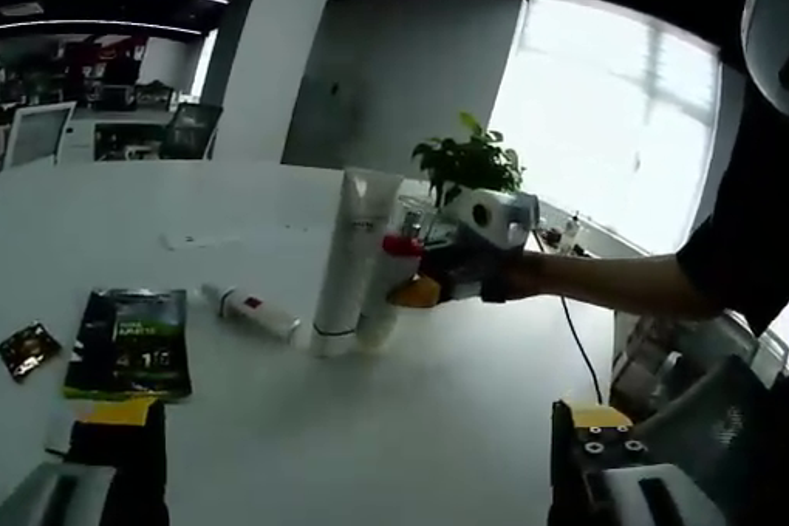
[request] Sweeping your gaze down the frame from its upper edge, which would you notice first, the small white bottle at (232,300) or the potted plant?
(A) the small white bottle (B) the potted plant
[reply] (B)
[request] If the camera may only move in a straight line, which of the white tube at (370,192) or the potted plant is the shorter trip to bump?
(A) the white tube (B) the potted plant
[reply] (A)
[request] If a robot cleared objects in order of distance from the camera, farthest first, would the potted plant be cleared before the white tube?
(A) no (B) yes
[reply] (B)
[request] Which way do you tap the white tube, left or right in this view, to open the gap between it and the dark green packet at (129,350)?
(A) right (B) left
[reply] (A)
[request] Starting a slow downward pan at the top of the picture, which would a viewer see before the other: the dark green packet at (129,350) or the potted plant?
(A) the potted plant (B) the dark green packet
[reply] (A)
